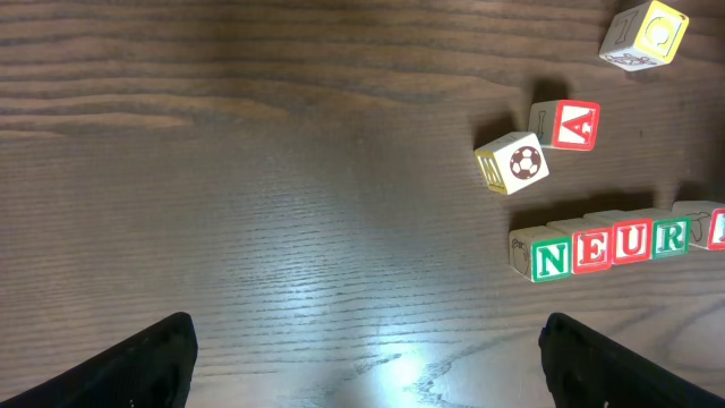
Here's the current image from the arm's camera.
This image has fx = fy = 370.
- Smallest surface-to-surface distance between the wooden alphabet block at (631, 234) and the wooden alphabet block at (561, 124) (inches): 2.1
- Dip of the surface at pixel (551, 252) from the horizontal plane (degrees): 3
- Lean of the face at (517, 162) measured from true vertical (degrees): 89
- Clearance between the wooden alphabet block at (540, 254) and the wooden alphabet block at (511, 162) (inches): 1.5
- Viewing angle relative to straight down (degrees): 12
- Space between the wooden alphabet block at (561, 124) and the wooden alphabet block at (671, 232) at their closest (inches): 2.9
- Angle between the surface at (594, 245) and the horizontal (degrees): 0
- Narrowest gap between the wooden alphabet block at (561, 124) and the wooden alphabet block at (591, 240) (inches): 2.0
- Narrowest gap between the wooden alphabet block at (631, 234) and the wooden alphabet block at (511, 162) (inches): 2.4
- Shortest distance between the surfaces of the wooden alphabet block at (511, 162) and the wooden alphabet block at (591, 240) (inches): 1.8
